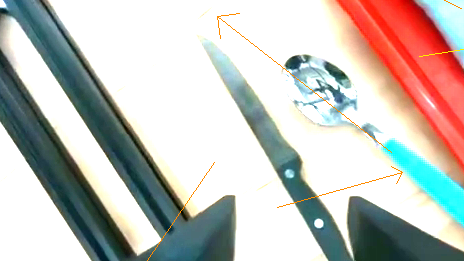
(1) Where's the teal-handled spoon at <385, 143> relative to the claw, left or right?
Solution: right
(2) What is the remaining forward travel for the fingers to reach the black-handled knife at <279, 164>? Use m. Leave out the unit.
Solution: 0.116
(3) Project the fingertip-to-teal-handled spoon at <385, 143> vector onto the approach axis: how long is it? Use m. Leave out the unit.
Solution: 0.110
